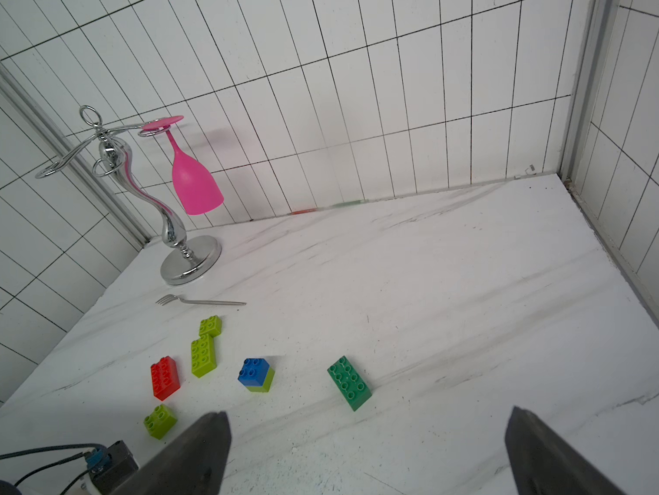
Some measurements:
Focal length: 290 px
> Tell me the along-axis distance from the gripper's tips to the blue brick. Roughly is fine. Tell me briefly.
Approximately 0.26 metres.
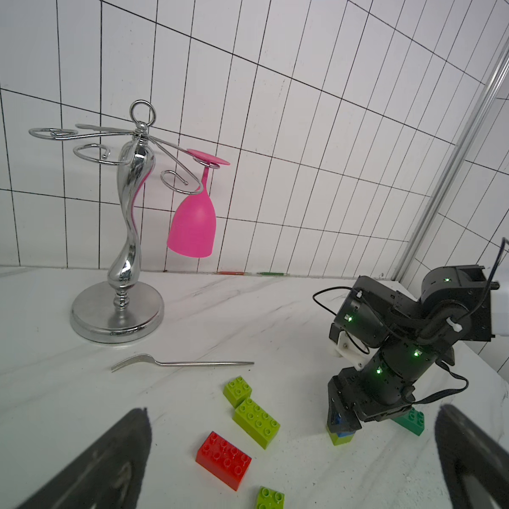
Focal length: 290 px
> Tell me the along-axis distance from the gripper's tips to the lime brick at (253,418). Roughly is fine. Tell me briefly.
Approximately 0.20 metres.
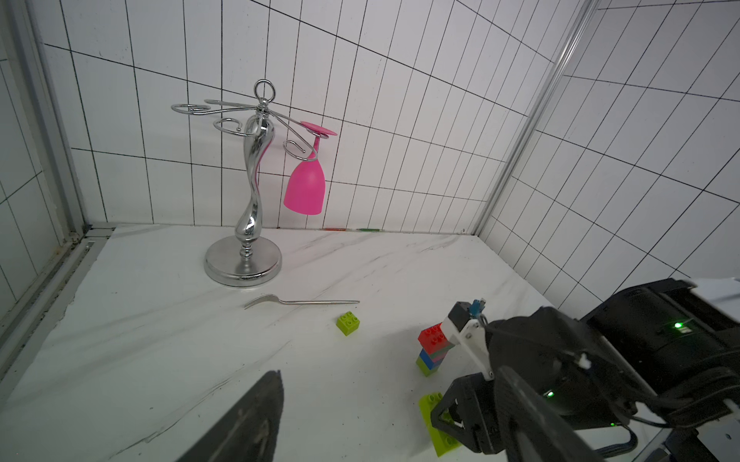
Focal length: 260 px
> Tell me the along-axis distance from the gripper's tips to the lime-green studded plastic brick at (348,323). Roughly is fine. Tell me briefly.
Approximately 0.30 metres.
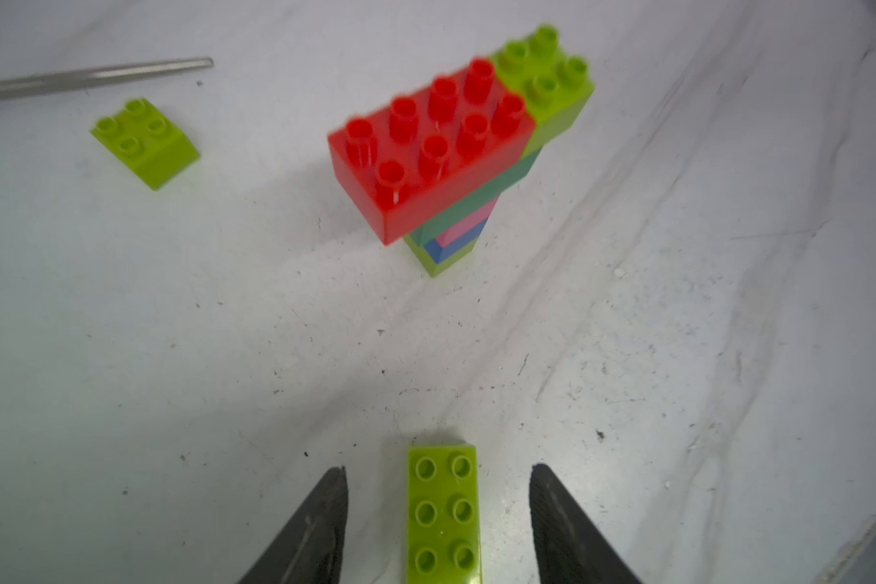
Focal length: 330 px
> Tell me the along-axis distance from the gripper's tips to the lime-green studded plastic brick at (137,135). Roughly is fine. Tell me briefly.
Approximately 0.11 metres.
